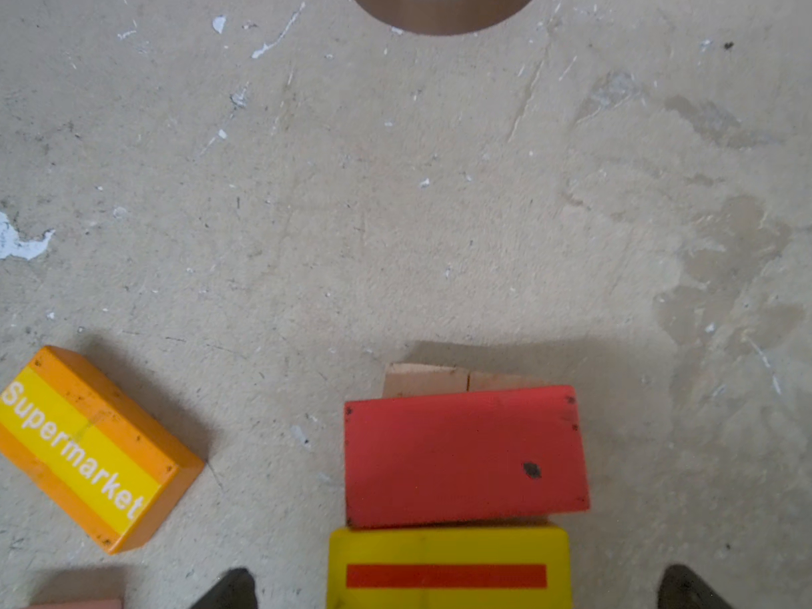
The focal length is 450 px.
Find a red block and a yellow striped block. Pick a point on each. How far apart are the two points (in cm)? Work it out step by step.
Red block: at (464, 456), depth ≈ 11.3 cm
Yellow striped block: at (447, 599), depth ≈ 10.7 cm
Gap across the image ≈ 3.0 cm
Depth gap = 11.3 - 10.7 = 0.6 cm
Straight-line distance = √(gap across the image² + depth gap²) = √(3.0² + 0.6²) = 3.1 cm
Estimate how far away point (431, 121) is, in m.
0.17
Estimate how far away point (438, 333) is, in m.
0.15
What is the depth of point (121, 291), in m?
0.15
